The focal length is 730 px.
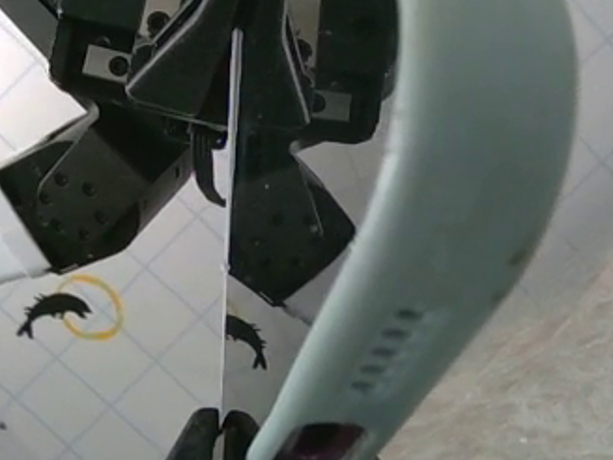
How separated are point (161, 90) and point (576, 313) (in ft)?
1.89

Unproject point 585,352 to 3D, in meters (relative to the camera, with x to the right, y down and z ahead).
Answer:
(0.228, 0.099, 0.621)

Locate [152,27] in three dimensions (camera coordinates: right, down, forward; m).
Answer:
(-0.041, -0.054, 0.189)

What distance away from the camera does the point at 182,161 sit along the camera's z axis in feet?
1.06

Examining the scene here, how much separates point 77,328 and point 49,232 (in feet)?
1.61

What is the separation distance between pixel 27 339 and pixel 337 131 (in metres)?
0.68

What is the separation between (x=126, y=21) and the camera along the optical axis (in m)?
0.20

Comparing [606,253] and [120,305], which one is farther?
[120,305]

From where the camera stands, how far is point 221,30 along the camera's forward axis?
6.19 inches

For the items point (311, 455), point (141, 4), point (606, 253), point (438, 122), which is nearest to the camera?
point (438, 122)

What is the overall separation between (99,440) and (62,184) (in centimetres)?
58.1

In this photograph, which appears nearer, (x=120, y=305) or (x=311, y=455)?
(x=311, y=455)

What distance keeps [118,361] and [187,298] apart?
10.6cm

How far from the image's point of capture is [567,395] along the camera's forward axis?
598mm

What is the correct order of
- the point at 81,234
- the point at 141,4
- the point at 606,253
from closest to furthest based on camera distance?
the point at 141,4 → the point at 81,234 → the point at 606,253

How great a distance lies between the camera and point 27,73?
742 millimetres

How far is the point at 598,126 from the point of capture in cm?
80.4

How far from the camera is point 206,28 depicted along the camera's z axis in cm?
15.7

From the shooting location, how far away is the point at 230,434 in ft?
0.28

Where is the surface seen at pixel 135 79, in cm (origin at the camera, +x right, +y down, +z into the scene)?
(-4.4, -3.9, 18.4)

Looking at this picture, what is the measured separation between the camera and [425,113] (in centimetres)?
4.2

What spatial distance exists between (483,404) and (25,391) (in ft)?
1.59

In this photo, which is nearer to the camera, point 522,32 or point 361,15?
point 522,32
